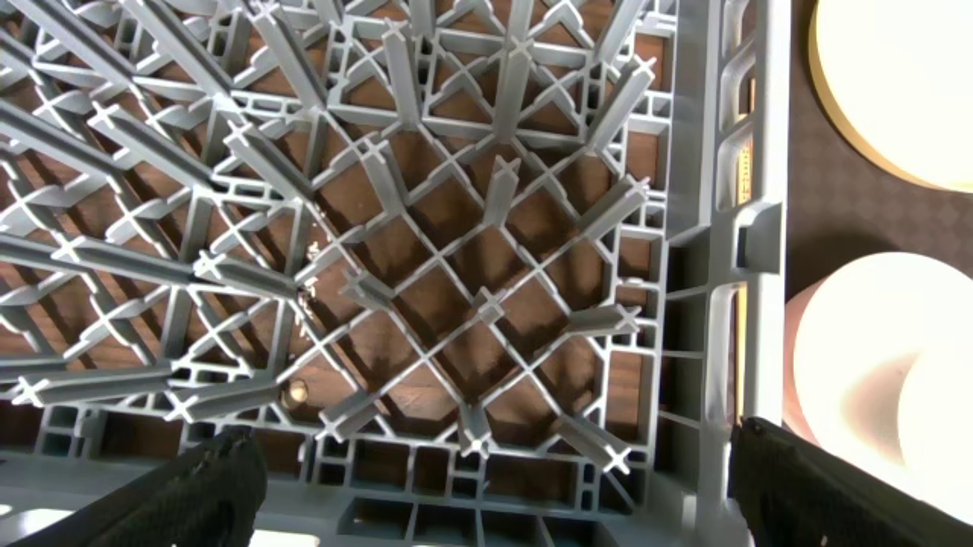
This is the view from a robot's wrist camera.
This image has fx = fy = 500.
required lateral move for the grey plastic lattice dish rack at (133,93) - left
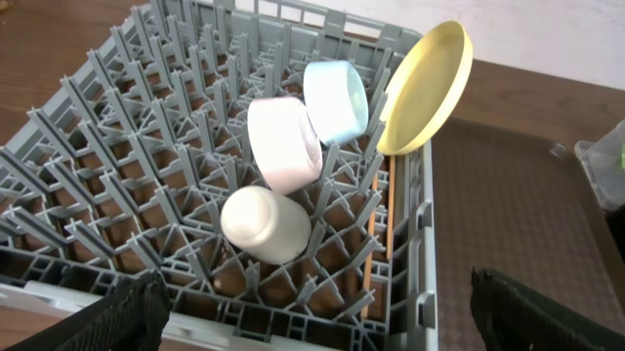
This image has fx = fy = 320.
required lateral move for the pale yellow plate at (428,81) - right
